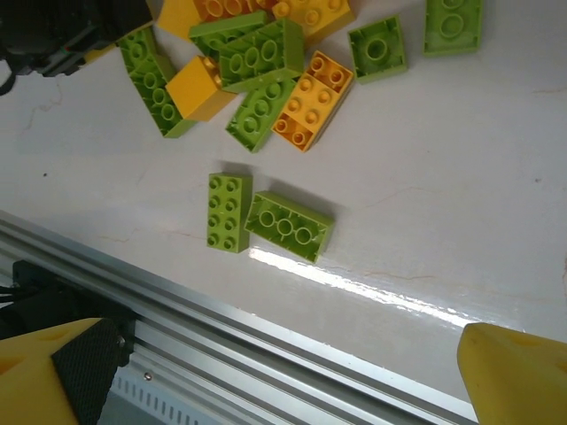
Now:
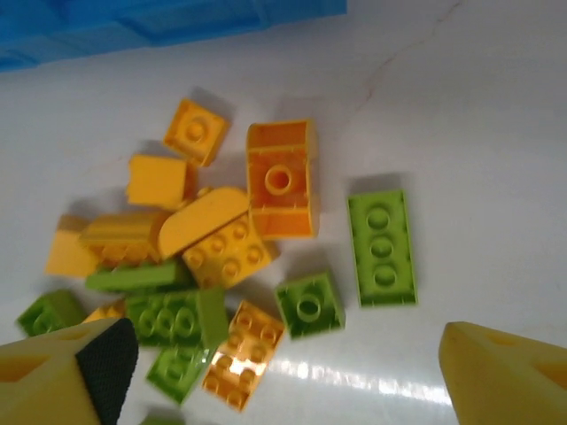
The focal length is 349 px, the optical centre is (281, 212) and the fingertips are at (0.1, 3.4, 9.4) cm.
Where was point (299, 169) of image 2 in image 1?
out of view
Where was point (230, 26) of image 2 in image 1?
out of view
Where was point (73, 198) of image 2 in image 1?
out of view
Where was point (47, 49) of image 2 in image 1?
out of view
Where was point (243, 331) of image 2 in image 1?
[314, 76]
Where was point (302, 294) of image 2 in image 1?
[373, 37]
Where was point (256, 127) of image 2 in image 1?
out of view
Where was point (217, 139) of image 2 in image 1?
out of view
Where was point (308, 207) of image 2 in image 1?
out of view
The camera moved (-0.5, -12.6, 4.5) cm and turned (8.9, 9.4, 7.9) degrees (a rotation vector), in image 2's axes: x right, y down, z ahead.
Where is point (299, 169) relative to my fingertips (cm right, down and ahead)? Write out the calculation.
In image 1: out of view, so can't triangulate
Depth by eye ≈ 17.3 cm
Right of the camera = (x − centre x) × depth / focal length = (299 − 281) × 17.3 / 349 = 0.9 cm
Down from the camera = (y − centre y) × depth / focal length = (169 − 212) × 17.3 / 349 = -2.1 cm
Offset = (right, down, depth) − fingertips = (0.9, -2.1, 17.3) − (0.1, 3.4, 9.4) = (0.8, -5.5, 7.9) cm
Between the fingers? no
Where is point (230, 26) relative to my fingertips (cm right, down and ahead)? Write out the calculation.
In image 1: out of view, so can't triangulate
Depth by eye ≈ 18.7 cm
Right of the camera = (x − centre x) × depth / focal length = (230 − 281) × 18.7 / 349 = -2.7 cm
Down from the camera = (y − centre y) × depth / focal length = (26 − 212) × 18.7 / 349 = -10.0 cm
Offset = (right, down, depth) − fingertips = (-2.7, -10.0, 18.7) − (0.1, 3.4, 9.4) = (-2.8, -13.4, 9.3) cm
Between the fingers? no
